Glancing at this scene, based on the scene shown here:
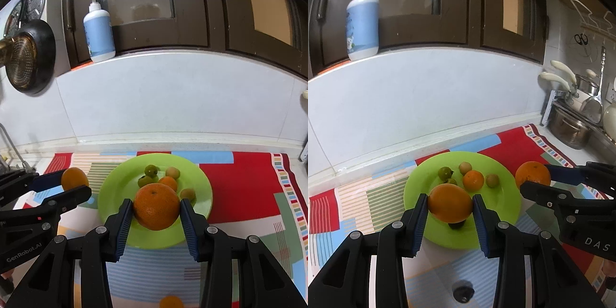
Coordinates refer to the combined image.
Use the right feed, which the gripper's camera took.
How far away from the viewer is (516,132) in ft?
1.465

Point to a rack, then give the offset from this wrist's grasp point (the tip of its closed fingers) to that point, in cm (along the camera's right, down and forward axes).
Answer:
(555, 98), offset (38.4, -26.4, 33.2)

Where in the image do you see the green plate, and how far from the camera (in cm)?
(501, 201), 25.6 cm

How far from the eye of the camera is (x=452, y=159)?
32.3 cm

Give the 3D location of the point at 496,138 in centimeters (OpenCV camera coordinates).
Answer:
(10.1, -4.6, 40.9)

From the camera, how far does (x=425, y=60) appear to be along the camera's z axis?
0.217 m

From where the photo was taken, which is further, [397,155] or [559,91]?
[559,91]

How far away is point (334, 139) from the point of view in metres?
0.196

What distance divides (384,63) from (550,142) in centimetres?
53.4

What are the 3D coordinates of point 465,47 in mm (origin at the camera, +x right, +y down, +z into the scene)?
(13, -257, 286)

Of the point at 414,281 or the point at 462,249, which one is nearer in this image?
the point at 414,281

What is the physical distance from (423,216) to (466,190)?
0.185 metres

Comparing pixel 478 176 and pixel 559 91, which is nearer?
pixel 478 176

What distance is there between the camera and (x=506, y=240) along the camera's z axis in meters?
0.064

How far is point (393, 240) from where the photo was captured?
0.191ft

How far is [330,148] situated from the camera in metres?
0.198

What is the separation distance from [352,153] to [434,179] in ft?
0.601

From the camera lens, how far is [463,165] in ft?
0.983

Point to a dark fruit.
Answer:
(456,225)

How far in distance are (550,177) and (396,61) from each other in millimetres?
277
